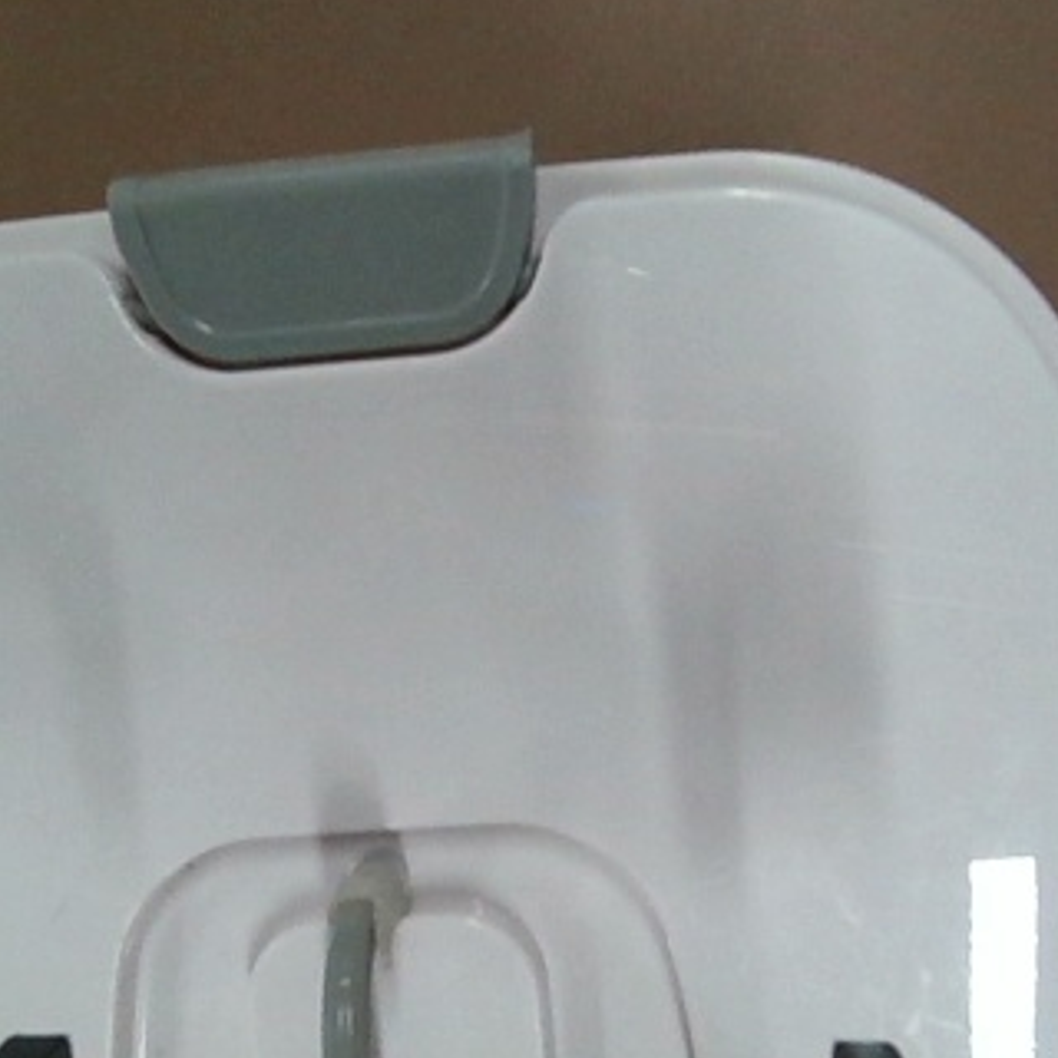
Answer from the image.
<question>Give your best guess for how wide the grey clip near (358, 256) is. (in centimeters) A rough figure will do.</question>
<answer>Around 3 cm, I'd say.</answer>
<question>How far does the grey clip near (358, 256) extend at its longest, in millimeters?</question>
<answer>60 mm or so.</answer>
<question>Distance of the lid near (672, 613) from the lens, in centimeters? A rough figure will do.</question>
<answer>Roughly 20 cm from the viewpoint.</answer>
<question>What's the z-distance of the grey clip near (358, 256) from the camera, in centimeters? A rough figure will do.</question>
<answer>19 cm or so.</answer>
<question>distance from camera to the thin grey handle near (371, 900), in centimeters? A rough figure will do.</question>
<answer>I'd say 20 cm.</answer>
